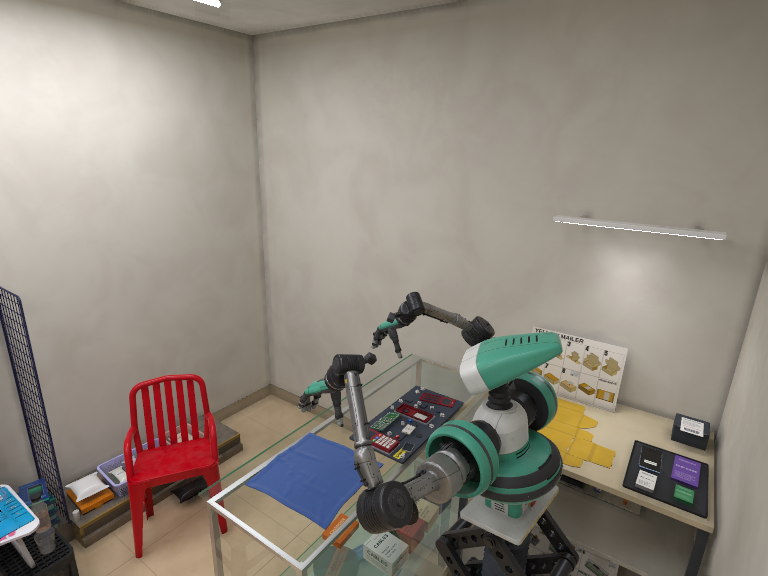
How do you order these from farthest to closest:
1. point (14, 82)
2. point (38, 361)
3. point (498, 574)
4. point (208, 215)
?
point (208, 215) > point (38, 361) > point (14, 82) > point (498, 574)

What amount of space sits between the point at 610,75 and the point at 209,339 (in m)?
2.741

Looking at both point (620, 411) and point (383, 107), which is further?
point (383, 107)

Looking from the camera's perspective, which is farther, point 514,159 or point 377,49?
point 377,49

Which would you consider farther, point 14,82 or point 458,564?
point 14,82

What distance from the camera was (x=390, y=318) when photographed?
56.22 inches

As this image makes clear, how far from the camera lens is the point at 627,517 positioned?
1865mm

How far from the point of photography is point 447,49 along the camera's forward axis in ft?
7.282

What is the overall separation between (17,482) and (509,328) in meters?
2.633

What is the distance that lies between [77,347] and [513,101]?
2541mm

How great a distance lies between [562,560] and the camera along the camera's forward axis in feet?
4.568

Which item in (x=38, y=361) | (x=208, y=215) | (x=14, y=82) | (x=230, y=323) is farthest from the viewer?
(x=230, y=323)

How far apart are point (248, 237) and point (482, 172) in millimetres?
1743

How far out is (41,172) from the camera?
7.039ft

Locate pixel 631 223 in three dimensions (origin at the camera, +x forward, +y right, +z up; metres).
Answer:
(1.790, 0.973, 0.254)

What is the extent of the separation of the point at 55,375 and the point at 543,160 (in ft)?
8.727

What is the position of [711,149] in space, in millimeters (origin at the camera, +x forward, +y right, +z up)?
(1728, 1243, 525)

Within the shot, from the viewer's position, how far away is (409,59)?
7.693 ft

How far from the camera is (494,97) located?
2144mm

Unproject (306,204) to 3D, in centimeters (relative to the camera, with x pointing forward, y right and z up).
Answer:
(299.4, -50.9, 54.9)

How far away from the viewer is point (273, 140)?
3032 mm

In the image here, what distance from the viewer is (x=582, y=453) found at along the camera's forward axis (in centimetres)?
177.3

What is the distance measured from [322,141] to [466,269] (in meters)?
1.200
